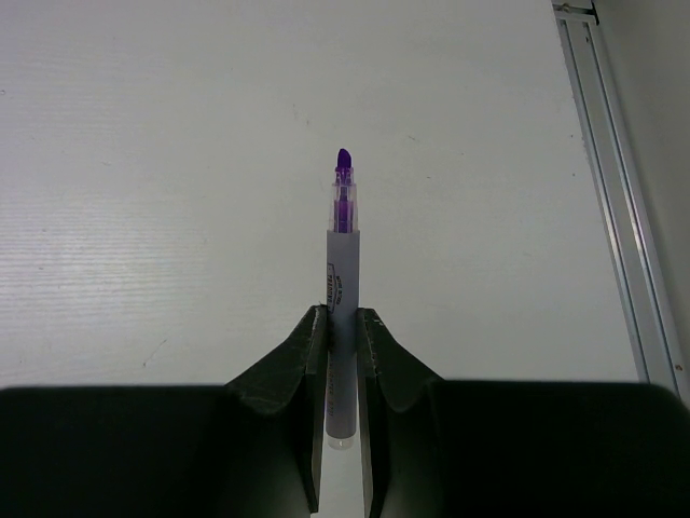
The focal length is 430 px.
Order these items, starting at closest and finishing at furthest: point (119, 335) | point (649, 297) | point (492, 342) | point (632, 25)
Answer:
point (119, 335), point (492, 342), point (649, 297), point (632, 25)

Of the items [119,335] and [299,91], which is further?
[299,91]

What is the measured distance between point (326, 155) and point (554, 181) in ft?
0.696

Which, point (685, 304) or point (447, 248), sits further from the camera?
point (685, 304)

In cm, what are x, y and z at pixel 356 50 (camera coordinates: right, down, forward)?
(1.3, -18.0, 36.7)

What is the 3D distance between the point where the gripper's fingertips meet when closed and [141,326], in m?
0.184

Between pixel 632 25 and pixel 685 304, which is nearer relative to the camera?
pixel 685 304

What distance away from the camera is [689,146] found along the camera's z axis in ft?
1.398

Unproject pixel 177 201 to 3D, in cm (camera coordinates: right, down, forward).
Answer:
(-11.6, -4.0, 30.1)

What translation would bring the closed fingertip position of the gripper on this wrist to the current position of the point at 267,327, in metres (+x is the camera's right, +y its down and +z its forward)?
(-0.051, 0.028, 0.146)

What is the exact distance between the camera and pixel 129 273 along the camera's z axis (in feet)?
0.927

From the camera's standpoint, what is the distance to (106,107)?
0.304m

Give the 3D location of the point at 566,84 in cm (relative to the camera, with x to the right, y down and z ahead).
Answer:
(22.3, -17.0, 41.6)

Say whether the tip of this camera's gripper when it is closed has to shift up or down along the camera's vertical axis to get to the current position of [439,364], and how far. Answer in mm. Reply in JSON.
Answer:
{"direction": "down", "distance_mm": 59}

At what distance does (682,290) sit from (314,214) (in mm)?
393

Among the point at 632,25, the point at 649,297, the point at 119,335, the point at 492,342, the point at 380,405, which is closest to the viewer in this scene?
the point at 380,405

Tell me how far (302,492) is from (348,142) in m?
0.303

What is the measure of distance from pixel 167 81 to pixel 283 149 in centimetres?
10.0

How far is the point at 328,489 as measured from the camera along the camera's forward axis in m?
0.280

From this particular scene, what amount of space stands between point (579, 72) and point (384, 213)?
0.962 feet

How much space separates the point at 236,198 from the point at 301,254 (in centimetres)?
6.3

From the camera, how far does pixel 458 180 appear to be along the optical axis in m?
0.360

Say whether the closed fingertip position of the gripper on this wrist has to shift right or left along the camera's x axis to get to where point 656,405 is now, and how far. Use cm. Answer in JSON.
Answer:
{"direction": "right", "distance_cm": 2.4}

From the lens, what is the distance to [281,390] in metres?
0.077

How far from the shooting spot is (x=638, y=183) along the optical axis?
17.68 inches

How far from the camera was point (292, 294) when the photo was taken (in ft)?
1.000

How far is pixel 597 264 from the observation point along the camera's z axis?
374 mm
